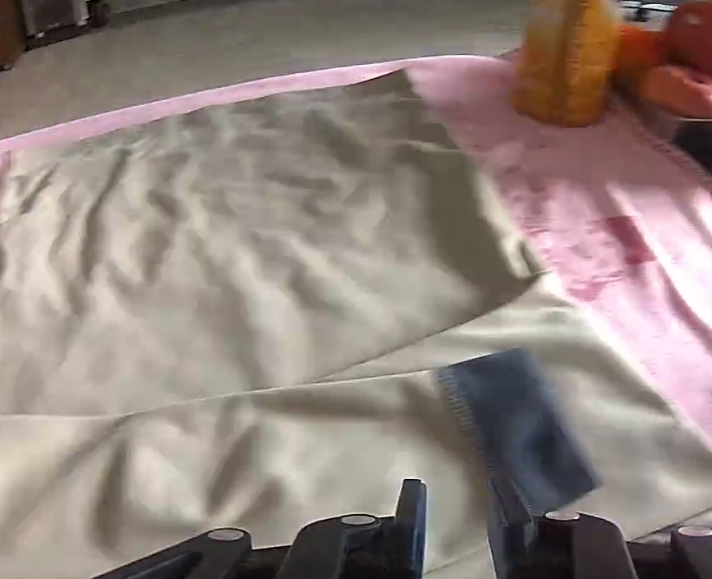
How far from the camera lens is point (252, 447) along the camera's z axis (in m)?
0.285

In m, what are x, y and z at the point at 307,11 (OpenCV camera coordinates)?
(-0.198, -0.979, 2.000)

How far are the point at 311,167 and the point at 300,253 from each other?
0.107 metres

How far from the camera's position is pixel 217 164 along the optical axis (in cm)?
48.2

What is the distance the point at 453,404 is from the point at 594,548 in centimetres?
20.9

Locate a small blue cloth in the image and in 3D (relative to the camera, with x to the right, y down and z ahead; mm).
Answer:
[522,418], at (80, 62, 283)

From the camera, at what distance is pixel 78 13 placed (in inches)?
78.83

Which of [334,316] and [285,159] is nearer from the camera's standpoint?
[334,316]

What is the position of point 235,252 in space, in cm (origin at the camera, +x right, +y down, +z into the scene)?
(-7.9, -2.5, 39.5)

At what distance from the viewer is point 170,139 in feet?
1.719

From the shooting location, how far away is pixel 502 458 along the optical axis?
0.270 metres

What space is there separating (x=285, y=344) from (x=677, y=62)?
0.463 meters

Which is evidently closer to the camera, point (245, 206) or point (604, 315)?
point (604, 315)

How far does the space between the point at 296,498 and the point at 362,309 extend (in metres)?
0.125

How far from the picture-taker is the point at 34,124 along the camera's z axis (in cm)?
151.2

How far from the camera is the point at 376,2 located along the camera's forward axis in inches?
80.58

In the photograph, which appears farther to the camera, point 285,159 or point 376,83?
point 376,83

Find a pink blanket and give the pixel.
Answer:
(711, 278)

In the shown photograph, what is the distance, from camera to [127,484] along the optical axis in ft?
0.882
